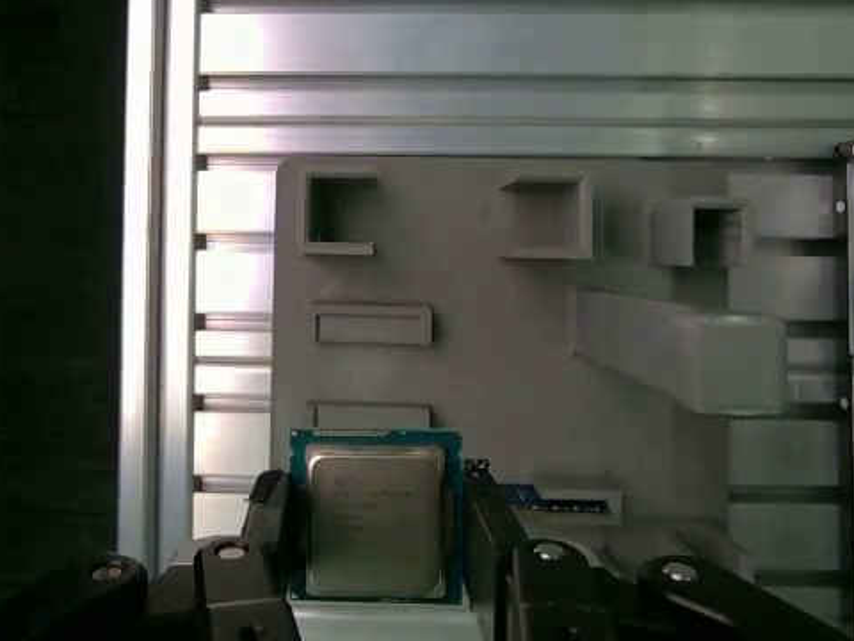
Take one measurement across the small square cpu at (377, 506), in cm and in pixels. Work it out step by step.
True span ~ 3.4 cm
Edge pixels: (377, 431), (377, 599)
Apparent span = 599 - 431 = 168 px
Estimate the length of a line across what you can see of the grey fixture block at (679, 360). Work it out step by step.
True span ~ 2.8 cm
Edge pixels: (674, 399), (687, 307)
Apparent span = sqrt((687 - 674)**2 + (399 - 307)**2) = 93 px
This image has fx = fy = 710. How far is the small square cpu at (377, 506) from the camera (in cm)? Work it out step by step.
Depth = focal length * true span / apparent span = 710 * 3.4 / 168 = 14.4 cm
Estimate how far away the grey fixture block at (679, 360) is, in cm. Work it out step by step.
Depth = focal length * true span / apparent span = 710 * 2.8 / 93 = 21.4 cm
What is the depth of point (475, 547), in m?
0.13
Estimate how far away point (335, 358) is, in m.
0.34
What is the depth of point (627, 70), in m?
0.35
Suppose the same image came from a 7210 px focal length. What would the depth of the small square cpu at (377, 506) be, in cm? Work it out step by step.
Depth = focal length * true span / apparent span = 7210 * 3.4 / 168 = 145.9 cm
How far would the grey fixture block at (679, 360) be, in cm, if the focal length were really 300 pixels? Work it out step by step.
Depth = focal length * true span / apparent span = 300 * 2.8 / 93 = 9.0 cm
